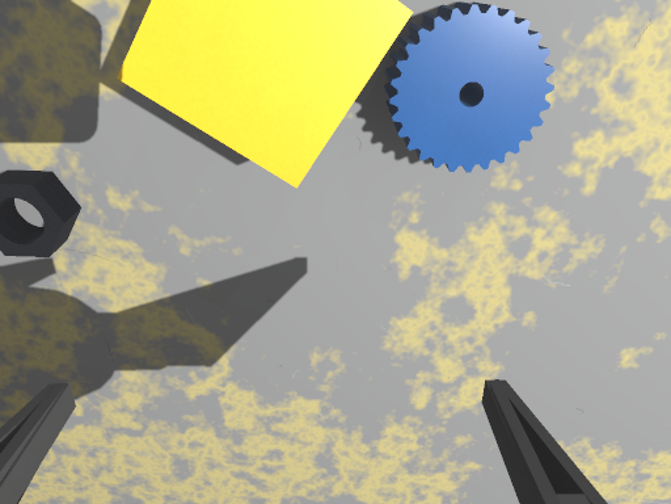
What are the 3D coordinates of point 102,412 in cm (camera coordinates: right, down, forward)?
(-10.0, 6.9, 22.7)

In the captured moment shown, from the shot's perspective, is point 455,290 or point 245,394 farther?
point 245,394

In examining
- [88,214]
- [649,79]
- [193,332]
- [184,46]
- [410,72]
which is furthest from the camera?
[193,332]

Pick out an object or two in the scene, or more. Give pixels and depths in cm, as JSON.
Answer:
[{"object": "nut", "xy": [49, 204], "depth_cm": 16.9}, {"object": "cube", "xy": [262, 70], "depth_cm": 11.8}, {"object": "gear", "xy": [460, 61], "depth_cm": 14.2}]

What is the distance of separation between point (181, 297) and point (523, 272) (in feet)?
0.422

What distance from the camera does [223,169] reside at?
177 millimetres

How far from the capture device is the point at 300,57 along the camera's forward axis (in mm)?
116

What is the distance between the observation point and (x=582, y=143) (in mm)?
173

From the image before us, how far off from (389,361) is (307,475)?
0.075m

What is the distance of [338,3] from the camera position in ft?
0.365

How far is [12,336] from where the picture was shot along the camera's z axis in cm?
20.9

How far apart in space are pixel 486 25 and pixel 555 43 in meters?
0.035

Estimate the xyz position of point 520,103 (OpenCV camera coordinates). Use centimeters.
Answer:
(5.1, -4.1, 14.7)

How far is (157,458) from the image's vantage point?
0.240 meters

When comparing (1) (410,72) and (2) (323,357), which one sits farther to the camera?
(2) (323,357)

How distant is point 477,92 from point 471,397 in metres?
0.129

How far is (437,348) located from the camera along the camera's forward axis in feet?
0.693

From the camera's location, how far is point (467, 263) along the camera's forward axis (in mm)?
194
